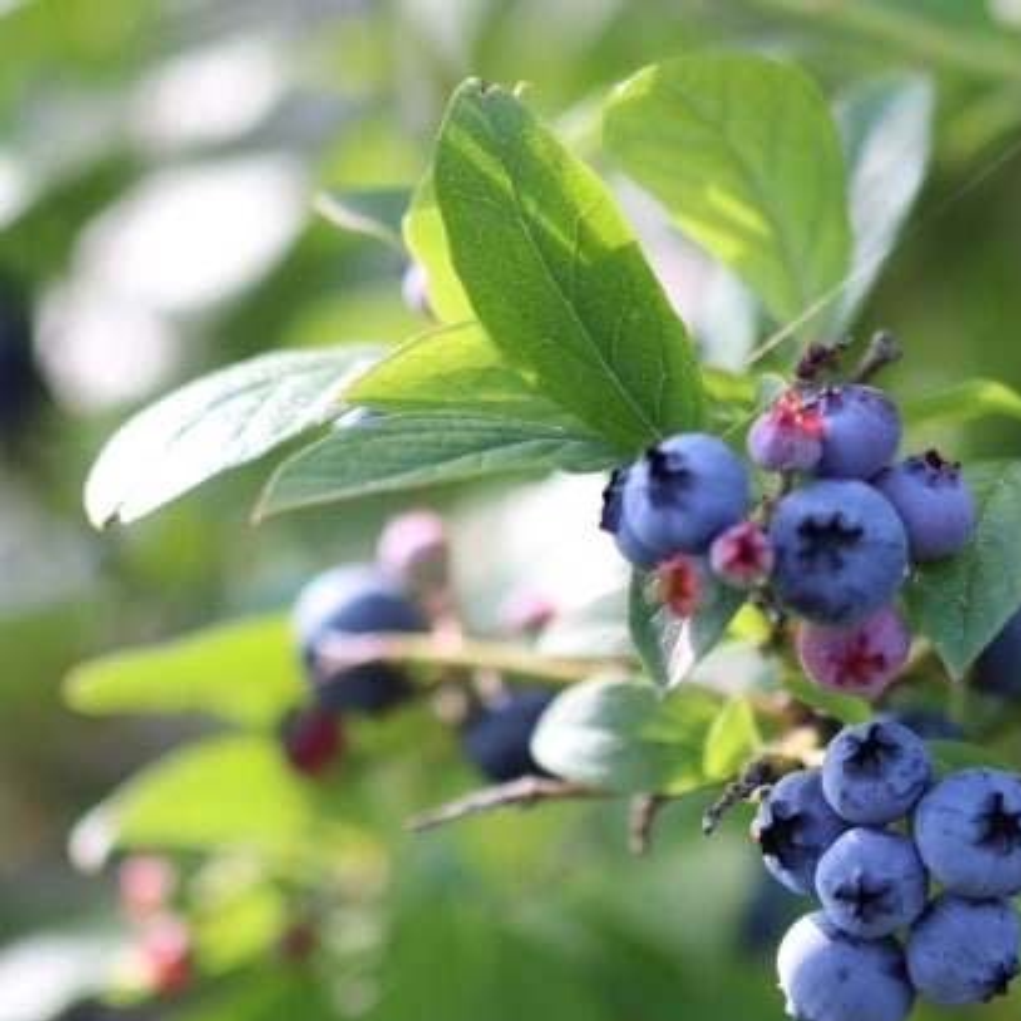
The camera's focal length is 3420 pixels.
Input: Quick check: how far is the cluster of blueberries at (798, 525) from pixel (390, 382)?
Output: 1.9 inches.
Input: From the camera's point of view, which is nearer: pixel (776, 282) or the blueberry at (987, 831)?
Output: The blueberry at (987, 831).
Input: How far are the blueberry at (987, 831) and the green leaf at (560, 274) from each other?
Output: 2.8 inches.
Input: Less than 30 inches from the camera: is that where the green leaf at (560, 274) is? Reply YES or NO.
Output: YES.
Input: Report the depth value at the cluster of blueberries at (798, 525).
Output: 12.1 inches.
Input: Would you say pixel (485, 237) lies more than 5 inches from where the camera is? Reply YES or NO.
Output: YES.
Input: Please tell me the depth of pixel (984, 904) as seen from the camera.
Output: 12.4 inches.
